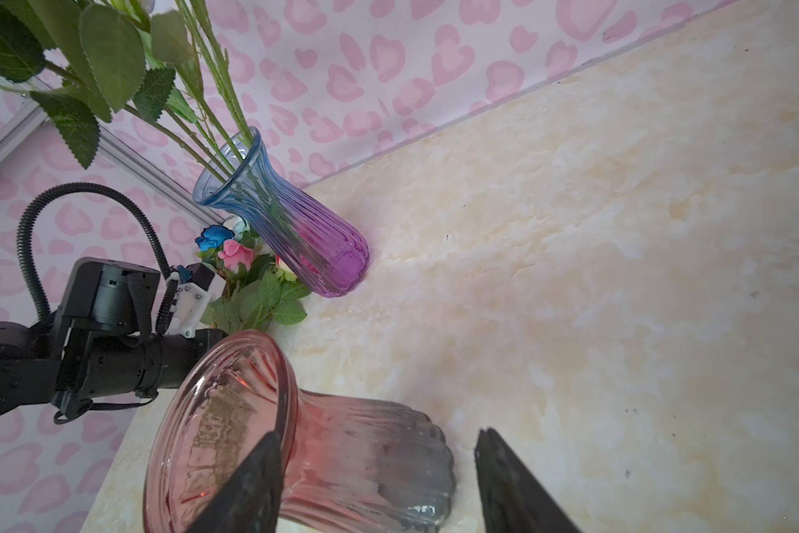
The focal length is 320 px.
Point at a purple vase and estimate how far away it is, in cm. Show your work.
Position in the image: (313, 240)
Opposite edges: (234, 173), (356, 284)
Apparent size = sqrt((356 - 234)**2 + (284 - 173)**2) = 165 px
True size ~ 20.8 cm
Distance = focal length * true size / apparent size = 320 * 20.8 / 165 = 40.3 cm
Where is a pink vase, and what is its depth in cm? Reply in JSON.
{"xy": [368, 458], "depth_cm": 20.8}
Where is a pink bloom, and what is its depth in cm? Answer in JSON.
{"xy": [233, 254], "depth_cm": 54.4}
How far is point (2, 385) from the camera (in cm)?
25.0
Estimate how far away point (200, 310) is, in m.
0.415
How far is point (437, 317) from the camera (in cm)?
36.9
